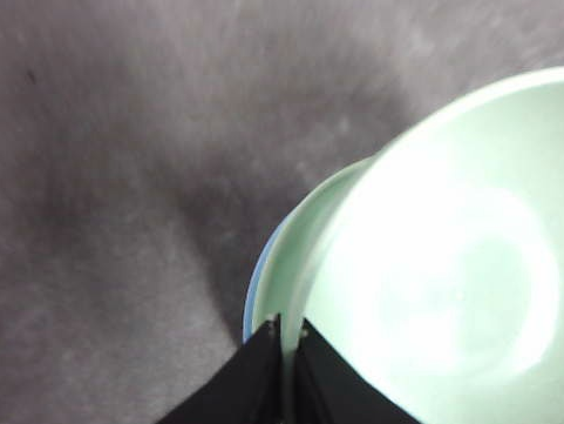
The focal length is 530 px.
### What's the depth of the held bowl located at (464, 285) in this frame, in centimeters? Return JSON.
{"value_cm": 16.0}

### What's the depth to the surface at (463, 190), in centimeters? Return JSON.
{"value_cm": 15.0}

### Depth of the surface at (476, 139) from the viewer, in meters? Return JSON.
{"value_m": 0.140}

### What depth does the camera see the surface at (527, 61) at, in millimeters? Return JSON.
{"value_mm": 333}

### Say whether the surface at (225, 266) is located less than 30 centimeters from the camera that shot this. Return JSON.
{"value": true}

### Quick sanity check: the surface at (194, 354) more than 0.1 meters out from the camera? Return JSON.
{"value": true}

